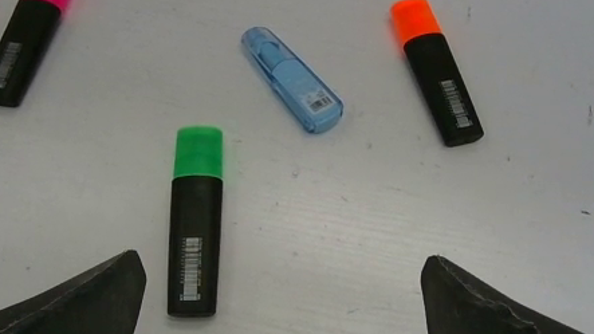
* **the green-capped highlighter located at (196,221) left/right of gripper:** left
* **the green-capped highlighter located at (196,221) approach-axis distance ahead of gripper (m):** 0.08
